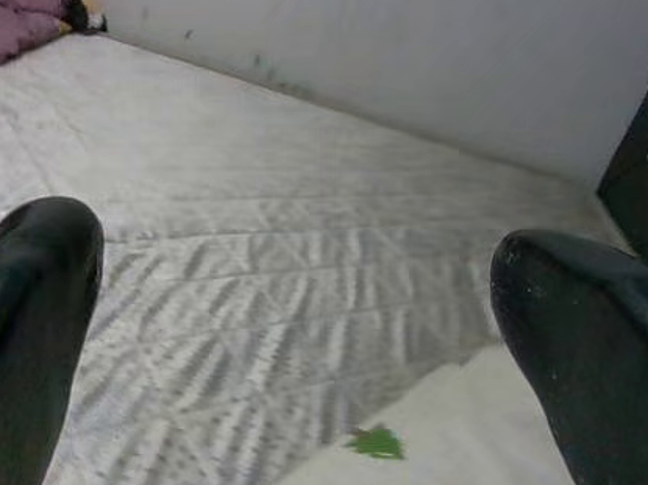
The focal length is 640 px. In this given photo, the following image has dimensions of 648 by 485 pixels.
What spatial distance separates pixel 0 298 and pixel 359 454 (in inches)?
17.94

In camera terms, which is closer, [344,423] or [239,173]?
[344,423]

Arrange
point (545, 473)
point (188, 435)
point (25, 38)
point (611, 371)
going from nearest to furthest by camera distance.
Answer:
1. point (611, 371)
2. point (545, 473)
3. point (188, 435)
4. point (25, 38)

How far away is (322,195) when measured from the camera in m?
1.096

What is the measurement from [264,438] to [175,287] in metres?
0.234

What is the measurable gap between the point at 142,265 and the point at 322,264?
25.7 cm

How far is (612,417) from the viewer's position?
0.077 metres

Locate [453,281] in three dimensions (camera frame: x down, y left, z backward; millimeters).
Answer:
(57, -190, -971)

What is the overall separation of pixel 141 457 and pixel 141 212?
41.3 cm

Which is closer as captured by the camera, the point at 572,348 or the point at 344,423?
the point at 572,348

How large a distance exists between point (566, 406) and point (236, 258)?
0.777 meters

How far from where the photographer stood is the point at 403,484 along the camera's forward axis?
46.1 centimetres

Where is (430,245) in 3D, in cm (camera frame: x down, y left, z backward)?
(0.4, -16.9, -104.8)

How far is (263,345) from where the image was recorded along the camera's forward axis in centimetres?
72.0

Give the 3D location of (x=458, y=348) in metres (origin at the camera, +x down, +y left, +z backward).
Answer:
(0.133, -0.168, -0.832)

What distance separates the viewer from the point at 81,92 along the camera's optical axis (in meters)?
1.185

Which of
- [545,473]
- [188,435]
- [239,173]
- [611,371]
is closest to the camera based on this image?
[611,371]

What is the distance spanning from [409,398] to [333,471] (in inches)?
4.09

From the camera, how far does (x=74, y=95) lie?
116.9 centimetres

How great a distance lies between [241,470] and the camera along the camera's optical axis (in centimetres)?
56.9

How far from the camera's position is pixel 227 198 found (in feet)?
3.229

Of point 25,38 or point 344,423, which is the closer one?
point 344,423

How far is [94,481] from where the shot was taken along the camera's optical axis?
51.2cm
